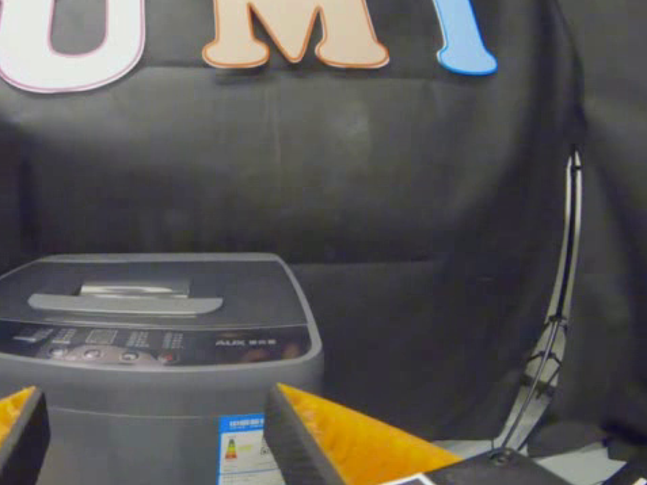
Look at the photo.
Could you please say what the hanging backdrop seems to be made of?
It seems to be made of fabric.
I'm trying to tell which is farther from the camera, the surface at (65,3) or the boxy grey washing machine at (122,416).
surface at (65,3)
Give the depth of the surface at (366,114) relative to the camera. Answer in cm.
73.7
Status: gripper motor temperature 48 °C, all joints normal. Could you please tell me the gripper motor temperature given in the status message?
The gripper motor temperature is 48 °C.
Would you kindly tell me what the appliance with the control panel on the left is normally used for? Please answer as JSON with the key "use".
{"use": "washing clothes"}
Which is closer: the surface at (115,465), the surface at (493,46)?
surface at (115,465)
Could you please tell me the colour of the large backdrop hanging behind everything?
Black or dark grey
